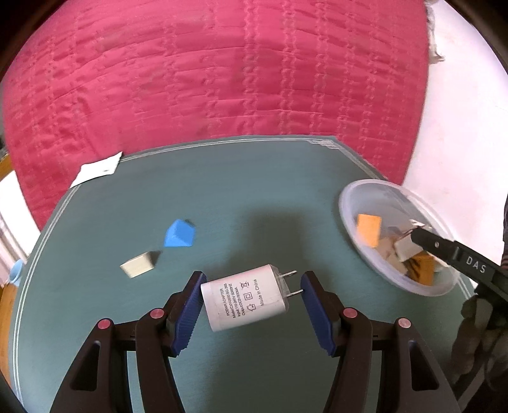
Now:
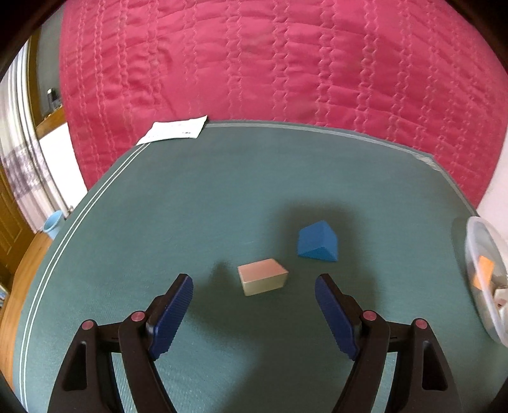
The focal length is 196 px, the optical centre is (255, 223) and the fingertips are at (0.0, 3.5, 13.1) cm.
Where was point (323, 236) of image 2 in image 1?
[177, 230]
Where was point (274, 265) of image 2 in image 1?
[145, 257]
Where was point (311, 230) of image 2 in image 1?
[172, 228]
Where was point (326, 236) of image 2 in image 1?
[179, 230]
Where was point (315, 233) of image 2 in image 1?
[173, 229]
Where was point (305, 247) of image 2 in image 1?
[169, 240]
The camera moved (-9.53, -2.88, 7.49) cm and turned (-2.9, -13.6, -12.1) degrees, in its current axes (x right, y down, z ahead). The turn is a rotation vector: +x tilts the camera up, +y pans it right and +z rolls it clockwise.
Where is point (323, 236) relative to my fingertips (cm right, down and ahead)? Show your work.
Same point in image 1: (177, 230)
Lens distortion: too large to triangulate
Estimated depth ≈ 15.8 cm
Right of the camera ≈ 5.7 cm
Down from the camera ≈ 1.1 cm
From the fingertips = (right, down, depth) − fingertips = (5.7, 1.1, 15.8) − (0.0, 3.5, 13.1) = (5.7, -2.4, 2.7) cm
Between the fingers? no
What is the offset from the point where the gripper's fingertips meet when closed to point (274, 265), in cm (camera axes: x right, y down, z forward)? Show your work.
Same point in image 1: (145, 257)
Lens distortion: too large to triangulate
Estimated depth ≈ 14.5 cm
Right of the camera = (x − centre x) × depth ÷ focal length = (274 − 255) × 14.5 ÷ 196 = 1.4 cm
Down from the camera = (y − centre y) × depth ÷ focal length = (265 − 223) × 14.5 ÷ 196 = 3.1 cm
From the fingertips = (right, down, depth) − fingertips = (1.4, 3.1, 14.5) − (0.0, 3.5, 13.1) = (1.4, -0.4, 1.4) cm
Between the fingers? maybe
